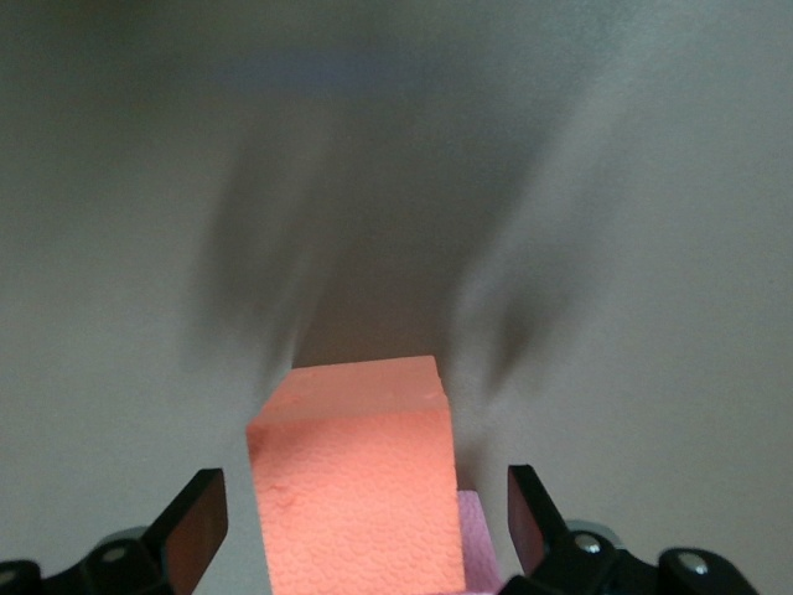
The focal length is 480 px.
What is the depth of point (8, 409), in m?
0.20
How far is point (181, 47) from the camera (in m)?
0.18
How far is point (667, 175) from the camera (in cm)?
18.2
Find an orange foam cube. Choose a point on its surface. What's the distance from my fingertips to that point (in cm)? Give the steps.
Where the fingertips would meet: at (367, 474), depth: about 16.4 cm
Orange foam cube: at (351, 446), depth: about 13.8 cm
Ahead = object depth - fingertip depth = 13.8 - 16.4 = -2.6 cm
Right of the fingertips: about -0.3 cm
Down from the fingertips: about -1.7 cm
Total distance = sqrt(ahead^2 + right^2 + down^2) = sqrt((-2.6)^2 + (-0.3)^2 + (-1.7)^2) = 3.1 cm
